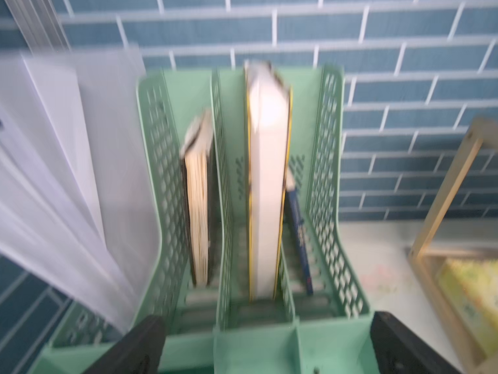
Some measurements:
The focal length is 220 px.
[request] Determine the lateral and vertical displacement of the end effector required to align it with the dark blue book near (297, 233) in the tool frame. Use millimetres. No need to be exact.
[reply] right: 36 mm, down: 71 mm
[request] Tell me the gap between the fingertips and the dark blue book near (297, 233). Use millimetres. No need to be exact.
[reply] 169 mm
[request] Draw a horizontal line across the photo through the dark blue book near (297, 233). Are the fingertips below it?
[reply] yes
